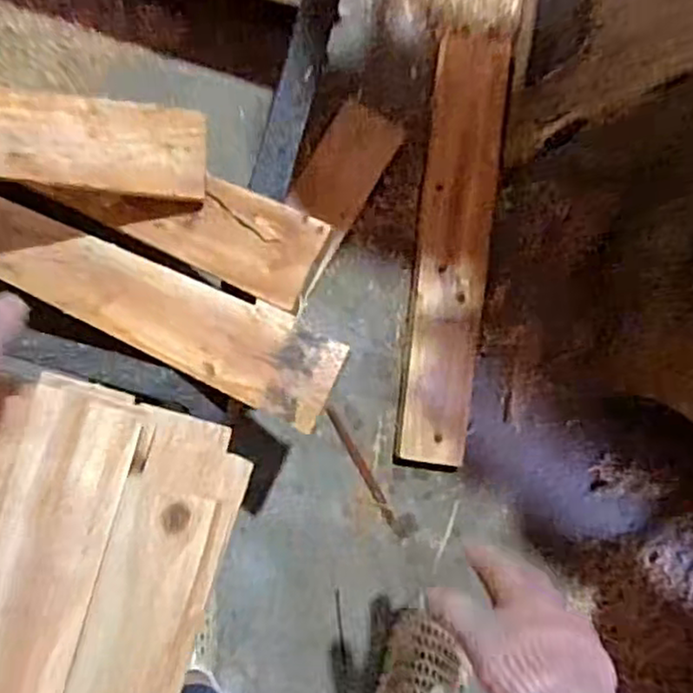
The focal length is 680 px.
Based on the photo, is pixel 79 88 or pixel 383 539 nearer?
pixel 79 88

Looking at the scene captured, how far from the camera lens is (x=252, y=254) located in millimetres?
609

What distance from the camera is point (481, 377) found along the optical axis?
873mm

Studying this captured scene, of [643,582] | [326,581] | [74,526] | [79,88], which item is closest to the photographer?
[74,526]

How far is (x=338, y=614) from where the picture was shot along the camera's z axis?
33.09 inches

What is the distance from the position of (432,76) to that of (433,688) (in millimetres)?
707

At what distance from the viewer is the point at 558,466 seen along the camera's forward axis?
907 millimetres

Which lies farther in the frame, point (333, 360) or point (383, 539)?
point (383, 539)

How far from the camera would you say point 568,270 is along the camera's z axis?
891 mm

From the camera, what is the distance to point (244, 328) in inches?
24.02

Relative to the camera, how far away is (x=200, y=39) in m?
0.796

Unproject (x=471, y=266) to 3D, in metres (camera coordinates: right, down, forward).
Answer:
(0.136, -0.096, 0.861)

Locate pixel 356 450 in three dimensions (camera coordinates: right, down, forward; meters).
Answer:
(0.003, 0.124, 0.840)

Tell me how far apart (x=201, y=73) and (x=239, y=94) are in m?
0.053

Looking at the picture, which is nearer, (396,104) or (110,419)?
(110,419)

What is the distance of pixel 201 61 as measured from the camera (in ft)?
2.621

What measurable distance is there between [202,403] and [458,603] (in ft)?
0.867

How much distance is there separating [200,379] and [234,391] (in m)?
0.033

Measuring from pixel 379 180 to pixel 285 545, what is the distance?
17.78 inches

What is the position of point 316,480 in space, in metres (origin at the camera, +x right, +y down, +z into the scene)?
(-0.044, 0.161, 0.830)

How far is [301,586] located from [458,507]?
0.693 feet

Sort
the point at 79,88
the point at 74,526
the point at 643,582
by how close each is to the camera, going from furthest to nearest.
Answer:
the point at 643,582 > the point at 79,88 > the point at 74,526

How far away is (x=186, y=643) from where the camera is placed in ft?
1.615
